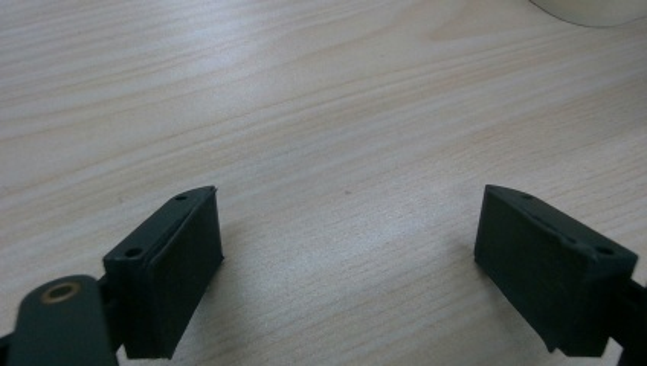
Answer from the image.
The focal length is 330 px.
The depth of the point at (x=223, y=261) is 10.8 centimeters.
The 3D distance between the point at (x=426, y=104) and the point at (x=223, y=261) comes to 10.0 centimeters.
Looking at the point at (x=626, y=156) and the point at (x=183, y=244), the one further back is the point at (x=626, y=156).
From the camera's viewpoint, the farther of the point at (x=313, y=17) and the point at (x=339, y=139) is the point at (x=313, y=17).
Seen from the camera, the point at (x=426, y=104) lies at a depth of 13.8 centimeters.
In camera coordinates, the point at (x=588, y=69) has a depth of 14.8 centimeters.
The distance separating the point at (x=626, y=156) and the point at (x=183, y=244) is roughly 15.8 centimeters.
